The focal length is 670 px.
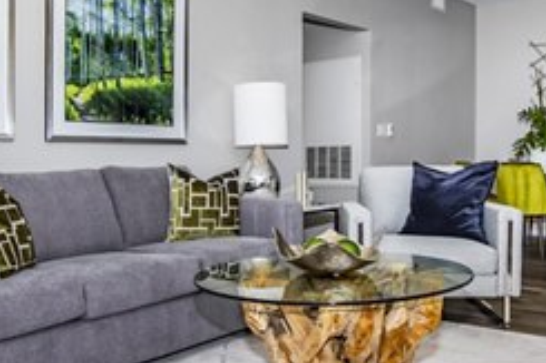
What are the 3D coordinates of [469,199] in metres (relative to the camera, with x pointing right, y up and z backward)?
(1.13, -0.10, -3.82)

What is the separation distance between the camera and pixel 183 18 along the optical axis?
4.25 metres

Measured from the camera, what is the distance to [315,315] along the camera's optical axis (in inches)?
82.1

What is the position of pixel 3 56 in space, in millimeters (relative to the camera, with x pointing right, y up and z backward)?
(-1333, 623, -3339)

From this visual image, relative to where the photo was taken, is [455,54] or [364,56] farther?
[455,54]

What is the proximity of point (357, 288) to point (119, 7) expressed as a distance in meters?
2.48

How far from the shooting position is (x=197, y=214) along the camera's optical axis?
3.62 metres

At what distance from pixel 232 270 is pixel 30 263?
86 cm

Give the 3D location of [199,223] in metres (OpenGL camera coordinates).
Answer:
(-0.39, -0.22, -3.62)

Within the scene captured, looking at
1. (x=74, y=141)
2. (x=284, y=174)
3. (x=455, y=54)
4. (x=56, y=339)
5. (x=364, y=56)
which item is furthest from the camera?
(x=455, y=54)

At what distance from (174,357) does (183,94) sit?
179 cm

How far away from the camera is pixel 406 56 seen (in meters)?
6.66

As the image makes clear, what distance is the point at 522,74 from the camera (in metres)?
7.64

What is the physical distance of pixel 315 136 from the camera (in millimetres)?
6661

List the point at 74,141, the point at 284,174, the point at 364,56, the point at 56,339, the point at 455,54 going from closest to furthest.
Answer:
the point at 56,339, the point at 74,141, the point at 284,174, the point at 364,56, the point at 455,54

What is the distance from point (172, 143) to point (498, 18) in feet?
16.9

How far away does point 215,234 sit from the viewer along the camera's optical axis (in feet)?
12.0

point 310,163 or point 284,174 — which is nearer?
point 284,174

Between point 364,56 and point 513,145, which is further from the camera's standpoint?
point 513,145

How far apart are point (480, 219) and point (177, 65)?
2062 millimetres

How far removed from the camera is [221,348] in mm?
3245

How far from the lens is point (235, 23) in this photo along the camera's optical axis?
466 cm

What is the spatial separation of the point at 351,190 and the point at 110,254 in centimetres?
360
